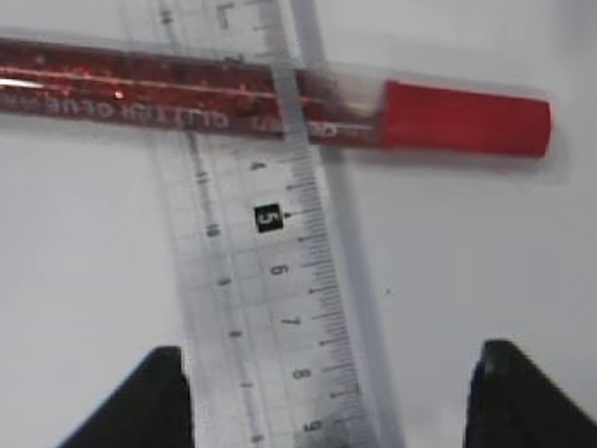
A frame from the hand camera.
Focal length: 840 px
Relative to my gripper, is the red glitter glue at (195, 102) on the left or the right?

Measured against the claw, the red glitter glue at (195, 102) lies left.

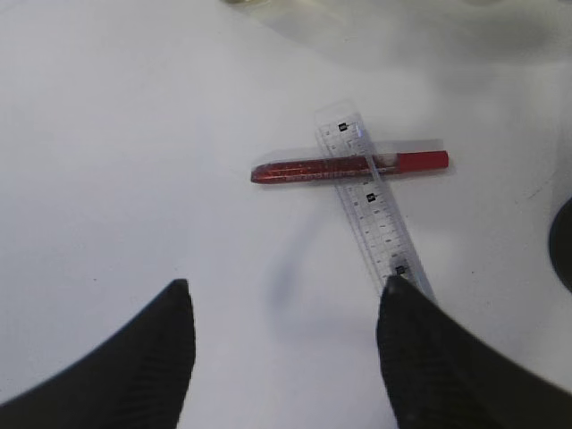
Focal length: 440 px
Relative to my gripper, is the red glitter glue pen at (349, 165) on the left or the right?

Measured against the claw, the red glitter glue pen at (349, 165) lies right.

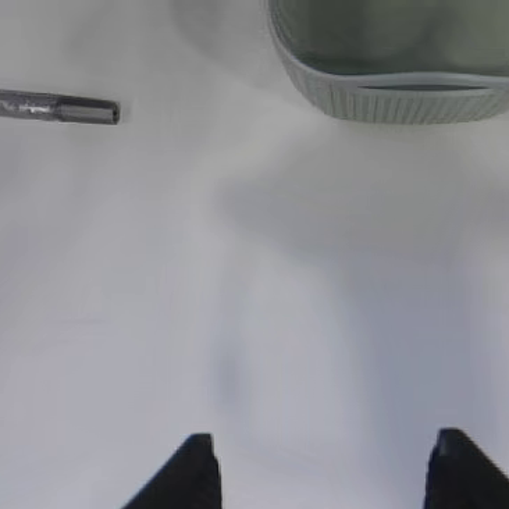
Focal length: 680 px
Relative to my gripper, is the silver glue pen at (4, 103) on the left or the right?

Measured against the claw, the silver glue pen at (4, 103) lies left.

